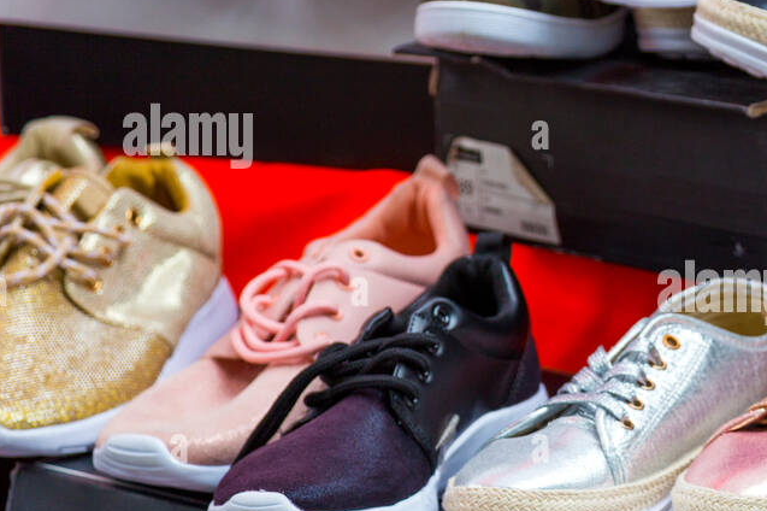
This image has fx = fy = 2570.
Query: Estimate the camera's range to the pale pink canvas sneaker @ (x=285, y=333).
(1) 243 cm (2) 137 cm
Result: 2
